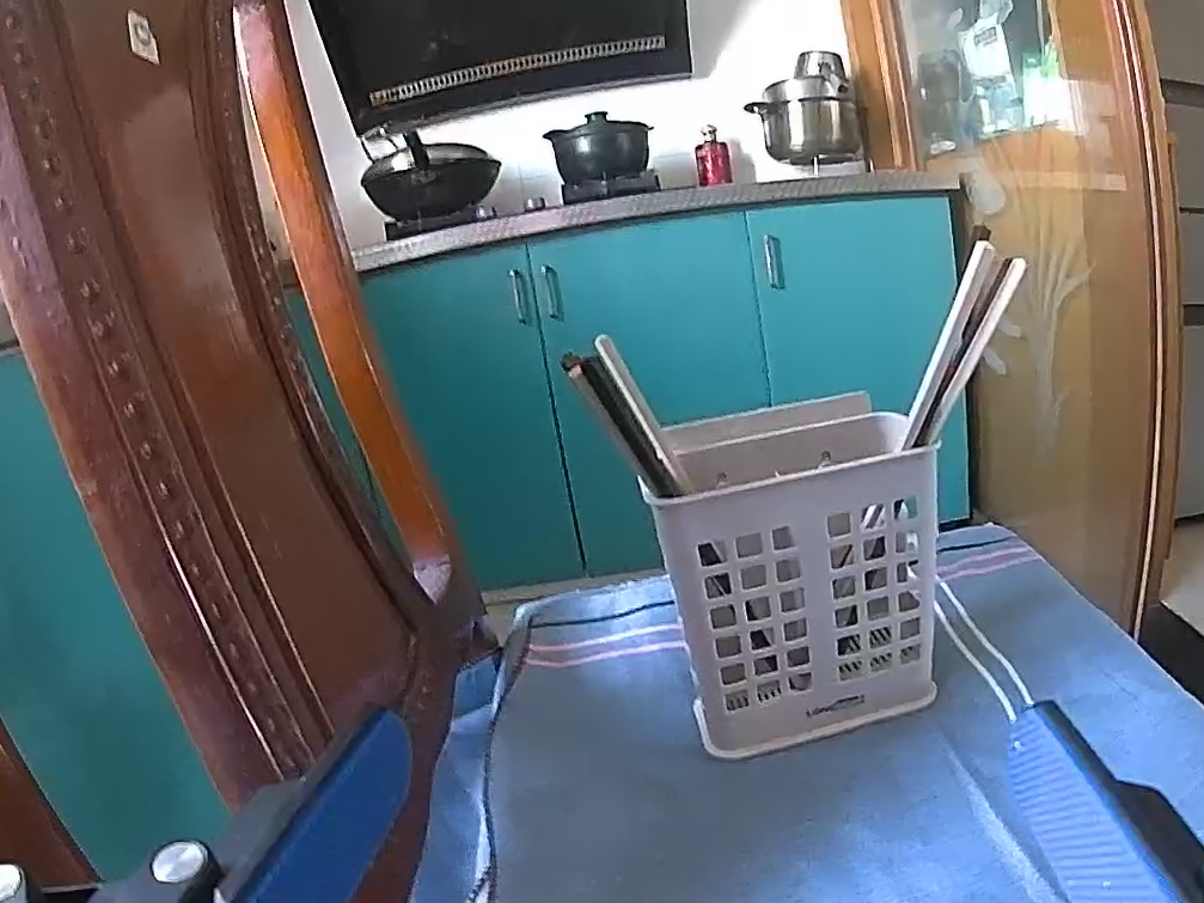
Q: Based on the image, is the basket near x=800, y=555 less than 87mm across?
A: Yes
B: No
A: B
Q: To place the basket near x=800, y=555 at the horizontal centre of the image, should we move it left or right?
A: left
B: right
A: A
